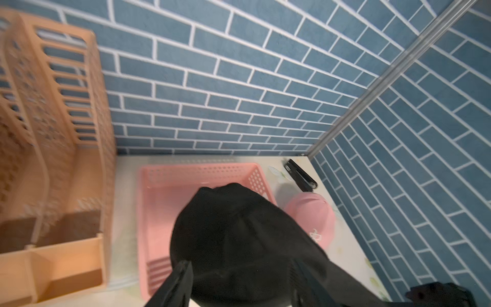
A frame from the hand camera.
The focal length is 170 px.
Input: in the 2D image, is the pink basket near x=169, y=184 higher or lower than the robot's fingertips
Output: Higher.
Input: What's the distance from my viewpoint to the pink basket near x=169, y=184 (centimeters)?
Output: 47.8 centimeters.
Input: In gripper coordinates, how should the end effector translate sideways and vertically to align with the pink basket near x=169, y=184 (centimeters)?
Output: Left 19.5 centimeters; down 17.4 centimeters.
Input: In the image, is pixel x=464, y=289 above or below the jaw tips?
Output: Below.
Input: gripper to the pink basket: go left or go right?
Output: Left.
